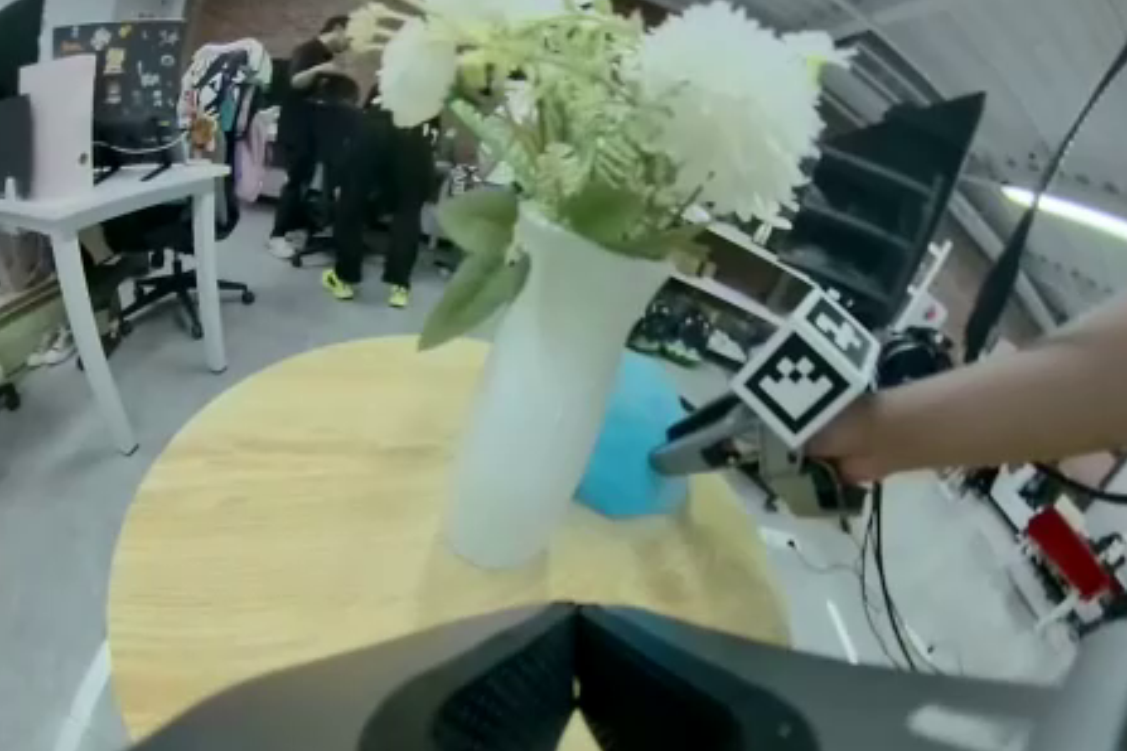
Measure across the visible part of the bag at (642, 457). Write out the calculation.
True size ≈ 15.2 cm
Endpoints: (621, 518), (671, 375)
Apparent size = √((671 − 621)² + (518 − 375)²) = 151 px
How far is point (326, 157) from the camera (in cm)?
166.0
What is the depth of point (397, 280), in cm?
190.6
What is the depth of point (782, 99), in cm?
8.1
